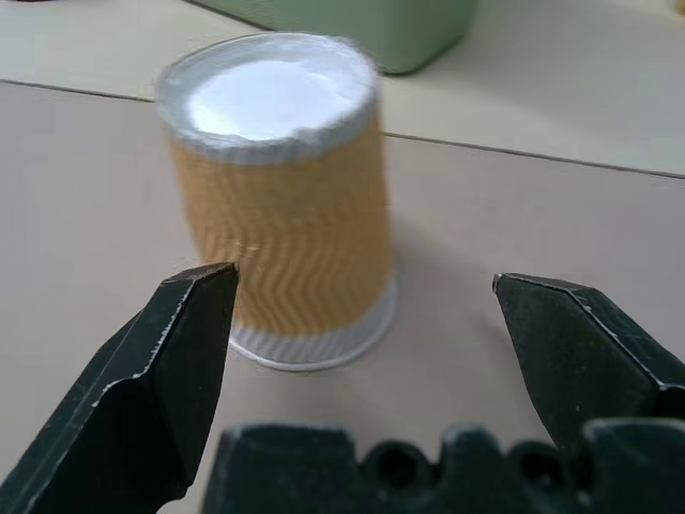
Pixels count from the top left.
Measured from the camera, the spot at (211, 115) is 10 cm away.
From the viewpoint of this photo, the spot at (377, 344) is 14 cm away.
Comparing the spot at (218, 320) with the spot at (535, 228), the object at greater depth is the spot at (535, 228).
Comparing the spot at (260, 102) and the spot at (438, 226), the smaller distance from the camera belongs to the spot at (260, 102).
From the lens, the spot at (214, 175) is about 10 cm away.
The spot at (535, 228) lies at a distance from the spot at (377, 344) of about 9 cm.
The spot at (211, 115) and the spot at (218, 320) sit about 5 cm from each other.
